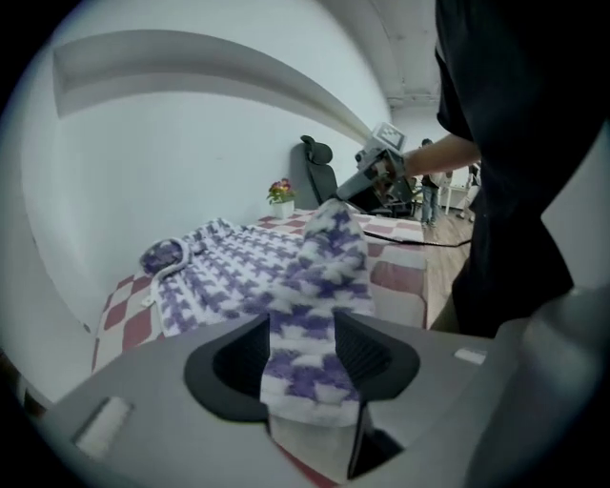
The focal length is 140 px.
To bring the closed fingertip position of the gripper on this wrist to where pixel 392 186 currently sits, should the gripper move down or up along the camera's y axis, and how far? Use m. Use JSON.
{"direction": "up", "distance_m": 0.163}

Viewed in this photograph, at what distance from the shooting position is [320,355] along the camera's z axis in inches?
4.69

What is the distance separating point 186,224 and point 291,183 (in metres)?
0.59

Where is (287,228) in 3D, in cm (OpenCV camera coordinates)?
(-5.5, -5.2, 47.5)

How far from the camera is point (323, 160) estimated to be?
0.86m

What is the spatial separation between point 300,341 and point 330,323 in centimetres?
3.8

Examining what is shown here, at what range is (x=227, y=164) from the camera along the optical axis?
19.75 inches

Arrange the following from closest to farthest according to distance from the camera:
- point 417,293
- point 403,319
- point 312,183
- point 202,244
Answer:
point 403,319
point 417,293
point 202,244
point 312,183

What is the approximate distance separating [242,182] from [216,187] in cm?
11.9

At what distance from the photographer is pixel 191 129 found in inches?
13.83

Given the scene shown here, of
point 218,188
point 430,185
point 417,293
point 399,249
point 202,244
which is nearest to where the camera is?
point 417,293

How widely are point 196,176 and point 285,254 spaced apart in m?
0.45

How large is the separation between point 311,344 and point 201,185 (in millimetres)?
592

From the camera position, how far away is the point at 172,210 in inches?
14.94

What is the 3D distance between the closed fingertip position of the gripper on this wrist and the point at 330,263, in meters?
0.10

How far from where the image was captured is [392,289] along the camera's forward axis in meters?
0.19

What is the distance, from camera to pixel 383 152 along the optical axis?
207 mm

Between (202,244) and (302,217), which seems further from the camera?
(302,217)

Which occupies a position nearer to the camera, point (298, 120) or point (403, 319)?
point (403, 319)

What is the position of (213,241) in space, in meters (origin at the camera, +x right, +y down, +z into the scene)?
(-0.262, -0.006, 0.375)

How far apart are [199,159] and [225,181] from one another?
13.2 centimetres

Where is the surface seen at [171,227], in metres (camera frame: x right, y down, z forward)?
(-0.454, -0.056, 0.386)

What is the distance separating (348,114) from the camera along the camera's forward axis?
39.86 inches

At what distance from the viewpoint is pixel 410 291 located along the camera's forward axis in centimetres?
17.6

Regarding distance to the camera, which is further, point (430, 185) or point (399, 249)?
point (430, 185)

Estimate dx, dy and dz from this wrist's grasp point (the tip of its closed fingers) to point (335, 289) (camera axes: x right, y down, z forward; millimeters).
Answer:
(32, 5, 68)

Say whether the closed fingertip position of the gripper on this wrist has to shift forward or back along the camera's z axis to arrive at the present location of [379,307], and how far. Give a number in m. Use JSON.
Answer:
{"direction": "forward", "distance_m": 0.052}
